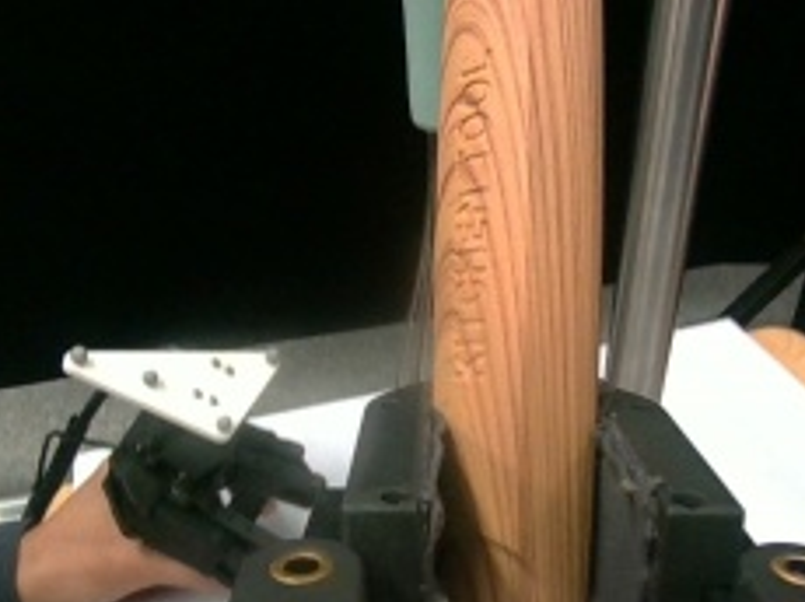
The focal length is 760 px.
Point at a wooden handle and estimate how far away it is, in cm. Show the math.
Pixel: (516, 327)
Edge pixels: (433, 341), (597, 345)
Size in pixels = √((597 − 433)² + (345 − 341)²) = 164 px
Actual size ≈ 2.1 cm
Distance = focal length × actual size / size in pixels = 760 × 2.1 / 164 = 9.7 cm
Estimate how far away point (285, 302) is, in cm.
136.1
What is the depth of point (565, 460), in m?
0.094
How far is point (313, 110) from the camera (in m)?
1.147
